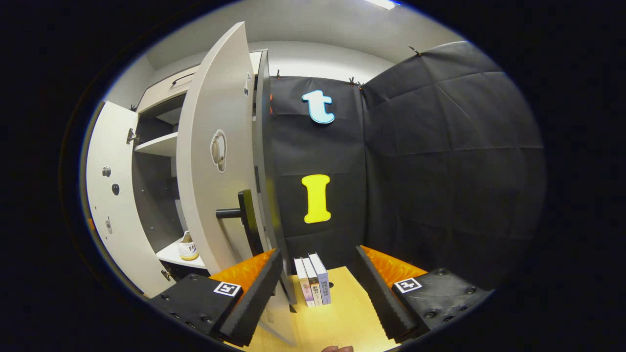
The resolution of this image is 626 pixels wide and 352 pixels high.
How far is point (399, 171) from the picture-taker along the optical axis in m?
0.740

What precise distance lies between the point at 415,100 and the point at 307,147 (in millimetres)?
684

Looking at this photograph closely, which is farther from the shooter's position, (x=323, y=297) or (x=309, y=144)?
(x=309, y=144)

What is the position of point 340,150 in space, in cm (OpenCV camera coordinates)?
(16.2, -20.7, 95.7)

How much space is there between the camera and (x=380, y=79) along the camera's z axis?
744mm

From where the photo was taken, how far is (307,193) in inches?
36.15

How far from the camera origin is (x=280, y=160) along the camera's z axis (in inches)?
34.45

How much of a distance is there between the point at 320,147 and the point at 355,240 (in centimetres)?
74.8

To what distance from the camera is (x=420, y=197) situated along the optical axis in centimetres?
61.9

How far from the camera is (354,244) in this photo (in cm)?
99.7

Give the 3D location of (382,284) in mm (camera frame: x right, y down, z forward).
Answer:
(42, 73, 70)

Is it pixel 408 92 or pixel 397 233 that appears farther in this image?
pixel 397 233

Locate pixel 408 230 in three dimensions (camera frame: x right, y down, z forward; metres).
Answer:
(0.491, 0.297, 0.677)

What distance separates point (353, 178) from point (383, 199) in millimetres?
243

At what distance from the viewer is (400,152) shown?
72.2 centimetres

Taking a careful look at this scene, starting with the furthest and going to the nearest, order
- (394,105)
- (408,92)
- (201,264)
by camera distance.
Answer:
(394,105), (408,92), (201,264)

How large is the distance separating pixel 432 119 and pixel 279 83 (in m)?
0.955

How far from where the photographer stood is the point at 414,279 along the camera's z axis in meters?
0.061

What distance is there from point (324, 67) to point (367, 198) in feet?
4.017

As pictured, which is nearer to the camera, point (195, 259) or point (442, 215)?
point (195, 259)

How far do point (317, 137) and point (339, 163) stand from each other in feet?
0.732

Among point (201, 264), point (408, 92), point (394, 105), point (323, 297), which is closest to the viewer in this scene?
point (201, 264)

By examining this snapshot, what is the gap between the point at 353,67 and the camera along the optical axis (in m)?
1.044
